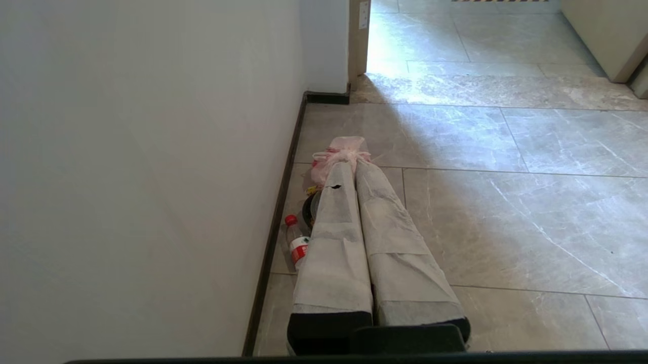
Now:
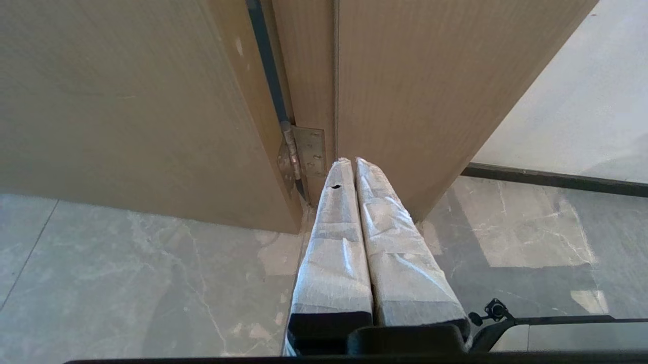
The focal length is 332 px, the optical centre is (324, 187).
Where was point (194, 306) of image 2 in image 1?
out of view
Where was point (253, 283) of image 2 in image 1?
out of view
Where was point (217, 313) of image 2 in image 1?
out of view
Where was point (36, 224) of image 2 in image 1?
out of view
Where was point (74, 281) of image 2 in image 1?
out of view
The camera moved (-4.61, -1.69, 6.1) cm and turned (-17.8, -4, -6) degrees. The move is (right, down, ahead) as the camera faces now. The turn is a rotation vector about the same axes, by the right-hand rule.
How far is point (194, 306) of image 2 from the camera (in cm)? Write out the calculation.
In image 1: out of view, so can't triangulate
Depth by eye ≈ 67.7 cm
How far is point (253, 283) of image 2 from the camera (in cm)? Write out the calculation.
In image 1: out of view, so can't triangulate
Depth by eye ≈ 69.5 cm
